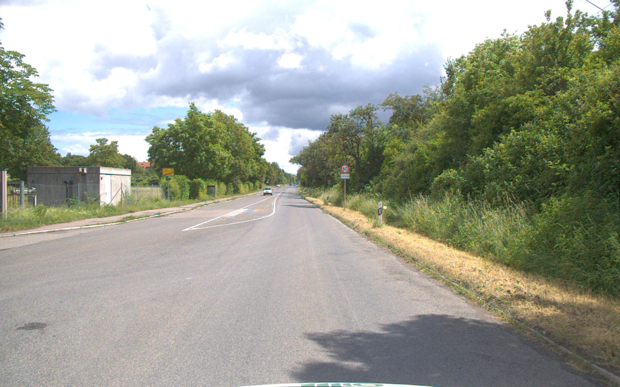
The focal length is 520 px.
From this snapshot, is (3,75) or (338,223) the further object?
(338,223)

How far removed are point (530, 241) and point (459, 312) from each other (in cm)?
473

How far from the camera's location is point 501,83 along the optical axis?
21.1 meters

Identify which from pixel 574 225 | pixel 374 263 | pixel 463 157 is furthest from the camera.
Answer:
pixel 463 157

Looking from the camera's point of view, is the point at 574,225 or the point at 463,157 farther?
the point at 463,157

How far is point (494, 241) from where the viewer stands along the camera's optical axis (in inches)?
485

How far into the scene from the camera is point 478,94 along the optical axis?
72.6 ft

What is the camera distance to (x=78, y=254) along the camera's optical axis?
1228 centimetres

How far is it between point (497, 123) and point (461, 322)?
15732 millimetres

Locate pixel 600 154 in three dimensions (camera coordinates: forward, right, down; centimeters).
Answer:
(1164, 637, -77)

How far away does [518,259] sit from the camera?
10630 millimetres

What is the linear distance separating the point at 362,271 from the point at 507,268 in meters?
2.97

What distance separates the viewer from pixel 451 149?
24.1m

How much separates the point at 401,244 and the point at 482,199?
470 cm

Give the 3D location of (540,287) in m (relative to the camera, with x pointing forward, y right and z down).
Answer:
(8.02, 3.47, 1.42)

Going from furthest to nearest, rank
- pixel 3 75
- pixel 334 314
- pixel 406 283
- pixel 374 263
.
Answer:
1. pixel 3 75
2. pixel 374 263
3. pixel 406 283
4. pixel 334 314

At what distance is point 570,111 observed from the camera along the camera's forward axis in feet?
48.2

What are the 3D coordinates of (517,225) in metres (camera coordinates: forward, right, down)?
(11.65, 4.52, 0.75)

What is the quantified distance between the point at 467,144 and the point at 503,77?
3.55 m

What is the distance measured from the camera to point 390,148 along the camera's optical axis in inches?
1472

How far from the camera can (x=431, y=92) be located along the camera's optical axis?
47.8 metres

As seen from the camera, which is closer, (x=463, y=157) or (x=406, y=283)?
(x=406, y=283)

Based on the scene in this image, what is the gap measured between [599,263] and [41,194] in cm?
4131
